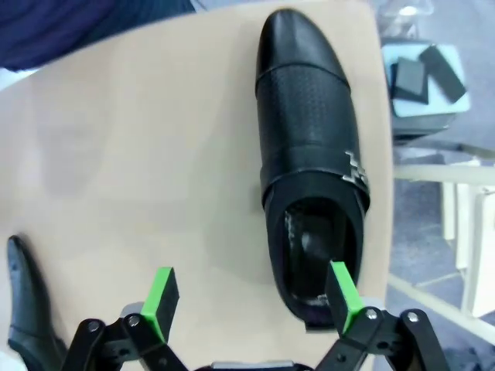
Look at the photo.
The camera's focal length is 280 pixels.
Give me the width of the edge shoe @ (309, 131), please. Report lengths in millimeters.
The breadth of the edge shoe @ (309, 131) is about 74 mm.
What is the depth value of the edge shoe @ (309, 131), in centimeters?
Measured from the camera, the edge shoe @ (309, 131) is 19.1 cm away.
